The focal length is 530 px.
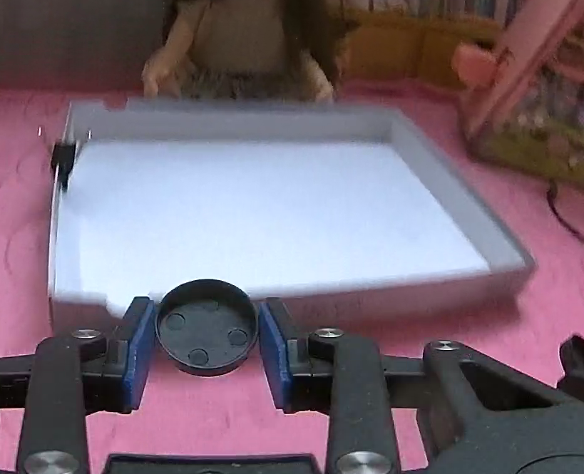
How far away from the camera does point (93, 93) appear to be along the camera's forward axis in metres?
0.501

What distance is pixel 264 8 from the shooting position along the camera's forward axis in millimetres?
469

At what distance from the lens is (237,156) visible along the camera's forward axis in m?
0.441

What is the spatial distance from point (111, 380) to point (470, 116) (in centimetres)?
52.2

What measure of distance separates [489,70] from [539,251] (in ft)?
0.681

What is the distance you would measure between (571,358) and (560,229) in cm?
26.8

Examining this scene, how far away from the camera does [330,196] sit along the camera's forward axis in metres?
0.419

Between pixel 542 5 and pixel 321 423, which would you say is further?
pixel 542 5

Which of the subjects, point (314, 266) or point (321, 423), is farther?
point (314, 266)

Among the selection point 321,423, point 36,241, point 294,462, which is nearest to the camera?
point 294,462

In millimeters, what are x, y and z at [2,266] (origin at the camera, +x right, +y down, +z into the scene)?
(-173, 21, 287)

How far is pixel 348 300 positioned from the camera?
0.292m

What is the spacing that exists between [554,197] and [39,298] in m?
0.464

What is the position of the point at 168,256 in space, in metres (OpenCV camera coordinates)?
(-0.076, 0.013, 0.326)

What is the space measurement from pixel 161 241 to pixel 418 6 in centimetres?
46.6

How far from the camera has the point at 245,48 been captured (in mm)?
486

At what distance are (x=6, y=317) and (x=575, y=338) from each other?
0.291 m

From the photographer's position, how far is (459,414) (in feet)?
0.252

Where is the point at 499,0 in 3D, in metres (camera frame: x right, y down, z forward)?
(0.315, -0.332, 0.681)

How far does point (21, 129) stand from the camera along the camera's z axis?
0.419m

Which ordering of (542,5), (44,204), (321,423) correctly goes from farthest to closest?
(542,5), (44,204), (321,423)

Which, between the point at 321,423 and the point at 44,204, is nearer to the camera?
the point at 321,423

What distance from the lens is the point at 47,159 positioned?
390mm
